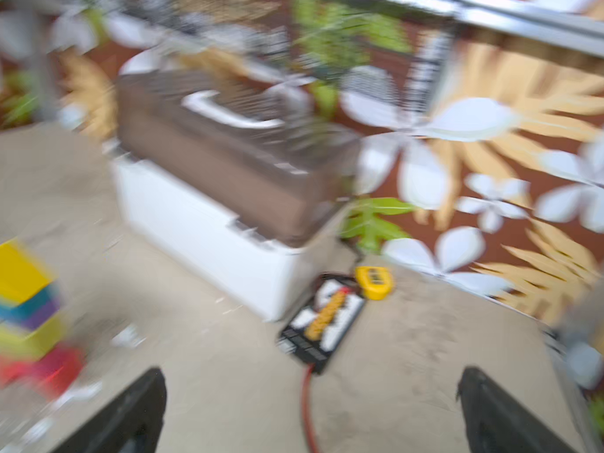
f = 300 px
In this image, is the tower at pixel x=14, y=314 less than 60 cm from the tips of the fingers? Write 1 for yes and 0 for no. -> 1
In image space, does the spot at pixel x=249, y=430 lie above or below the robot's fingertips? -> below
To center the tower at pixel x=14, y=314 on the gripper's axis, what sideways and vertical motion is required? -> 22.4 cm to the left, then 7.6 cm down
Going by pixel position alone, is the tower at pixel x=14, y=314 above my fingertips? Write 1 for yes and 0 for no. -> 1
